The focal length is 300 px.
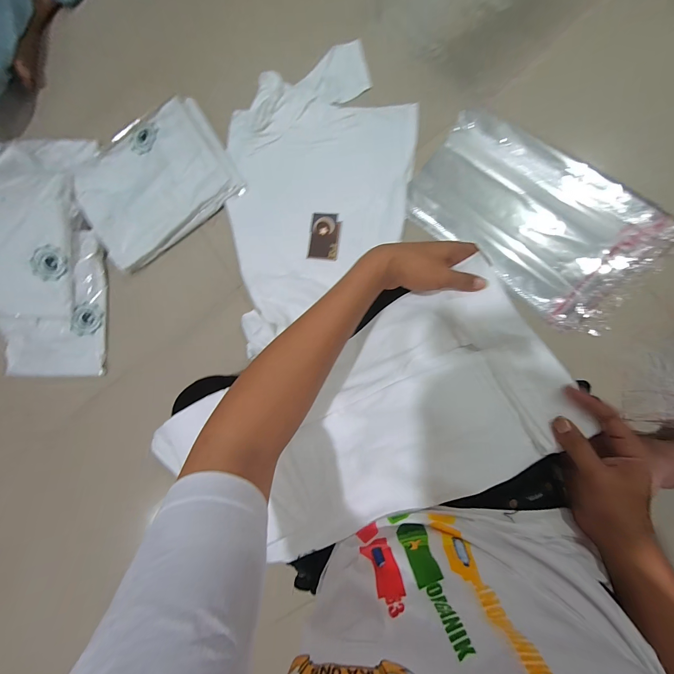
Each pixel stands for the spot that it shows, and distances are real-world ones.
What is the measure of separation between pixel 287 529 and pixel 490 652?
281mm

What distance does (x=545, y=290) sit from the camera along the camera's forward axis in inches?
20.80

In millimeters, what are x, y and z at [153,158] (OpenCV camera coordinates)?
(-399, -389, 654)

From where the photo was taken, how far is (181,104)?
0.671 meters

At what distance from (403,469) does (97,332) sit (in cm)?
72.5

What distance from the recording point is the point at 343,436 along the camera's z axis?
1.348 feet

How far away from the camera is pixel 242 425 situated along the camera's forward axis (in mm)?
270

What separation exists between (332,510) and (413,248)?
351 millimetres

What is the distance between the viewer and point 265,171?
624 mm

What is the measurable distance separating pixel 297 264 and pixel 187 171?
1.024 ft

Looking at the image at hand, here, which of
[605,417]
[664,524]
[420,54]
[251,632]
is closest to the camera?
[251,632]

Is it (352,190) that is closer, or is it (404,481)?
(404,481)

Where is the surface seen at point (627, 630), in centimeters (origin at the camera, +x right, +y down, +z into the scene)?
(25.2, 25.5, 26.1)

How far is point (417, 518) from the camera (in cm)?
34.3

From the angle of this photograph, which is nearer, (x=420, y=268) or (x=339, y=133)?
(x=420, y=268)

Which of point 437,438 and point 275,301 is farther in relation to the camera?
point 275,301

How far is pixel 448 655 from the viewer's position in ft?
0.706

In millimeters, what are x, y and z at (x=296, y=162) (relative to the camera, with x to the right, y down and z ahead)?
(-83, -363, 623)

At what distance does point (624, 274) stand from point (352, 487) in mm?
565

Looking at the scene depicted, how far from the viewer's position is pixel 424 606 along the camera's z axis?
0.244m

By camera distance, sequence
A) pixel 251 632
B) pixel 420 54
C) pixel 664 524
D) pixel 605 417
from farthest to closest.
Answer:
pixel 420 54 → pixel 664 524 → pixel 605 417 → pixel 251 632

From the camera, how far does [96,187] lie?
2.150ft

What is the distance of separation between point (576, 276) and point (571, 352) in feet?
0.441
